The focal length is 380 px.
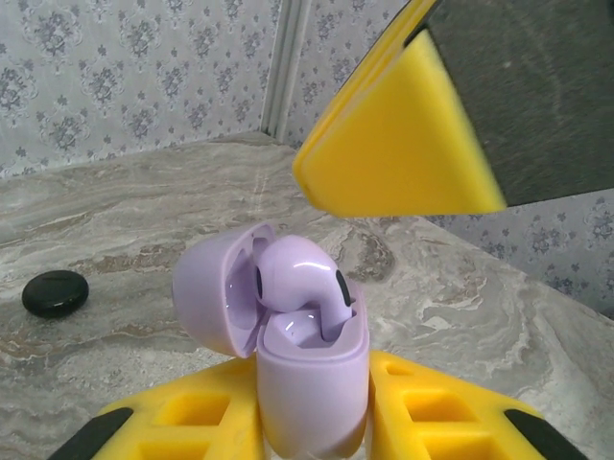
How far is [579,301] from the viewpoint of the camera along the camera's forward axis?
615 millimetres

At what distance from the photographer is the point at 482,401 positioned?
0.063 metres

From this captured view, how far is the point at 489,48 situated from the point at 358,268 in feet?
1.420

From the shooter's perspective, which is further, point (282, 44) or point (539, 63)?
point (282, 44)

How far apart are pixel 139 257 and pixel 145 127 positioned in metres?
0.307

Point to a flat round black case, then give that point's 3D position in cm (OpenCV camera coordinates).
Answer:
(56,292), at (-22.1, 5.4, 32.2)

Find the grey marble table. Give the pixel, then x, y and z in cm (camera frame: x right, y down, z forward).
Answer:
[115,220], at (-23.5, -1.2, 44.8)

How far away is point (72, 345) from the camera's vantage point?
30.6 centimetres

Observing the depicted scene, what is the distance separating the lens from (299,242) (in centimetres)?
7.5

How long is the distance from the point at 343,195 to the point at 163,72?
627 millimetres

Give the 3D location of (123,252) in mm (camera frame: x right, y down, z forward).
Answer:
(-205, 24, 408)

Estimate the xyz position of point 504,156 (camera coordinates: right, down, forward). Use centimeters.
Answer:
(3.4, -1.3, 6.6)

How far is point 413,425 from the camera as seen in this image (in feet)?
0.186

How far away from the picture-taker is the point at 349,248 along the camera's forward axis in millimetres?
517

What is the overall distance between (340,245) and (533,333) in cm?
26.5

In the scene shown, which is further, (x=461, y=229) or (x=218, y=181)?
(x=461, y=229)

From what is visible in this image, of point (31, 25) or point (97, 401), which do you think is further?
point (31, 25)

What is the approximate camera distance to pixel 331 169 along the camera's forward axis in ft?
0.260

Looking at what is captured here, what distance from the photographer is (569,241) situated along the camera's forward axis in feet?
1.961

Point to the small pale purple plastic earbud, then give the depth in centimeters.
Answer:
(294, 287), 7.1 centimeters
